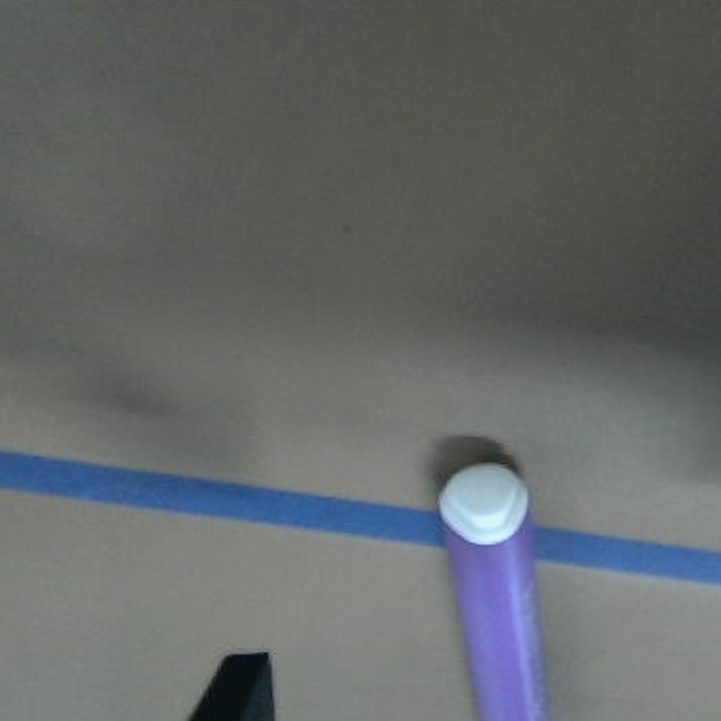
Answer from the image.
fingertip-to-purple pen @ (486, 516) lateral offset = 12 mm left
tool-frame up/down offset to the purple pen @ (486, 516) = 26 mm up
